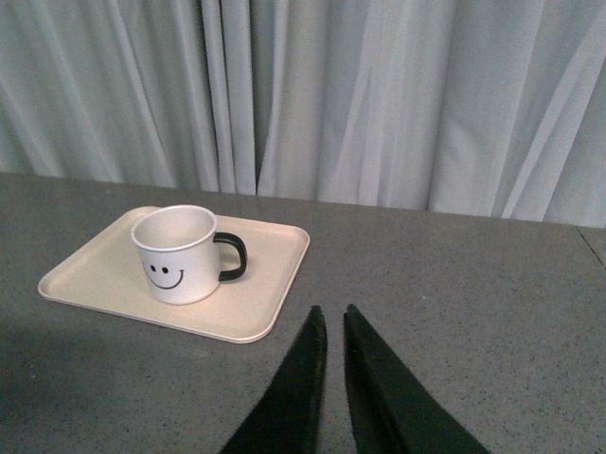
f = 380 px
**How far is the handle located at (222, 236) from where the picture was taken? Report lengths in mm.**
429 mm

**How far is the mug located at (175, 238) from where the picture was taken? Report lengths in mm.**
465 mm

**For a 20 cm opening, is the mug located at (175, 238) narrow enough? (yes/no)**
yes

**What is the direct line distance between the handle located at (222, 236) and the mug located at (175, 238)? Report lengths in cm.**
7 cm

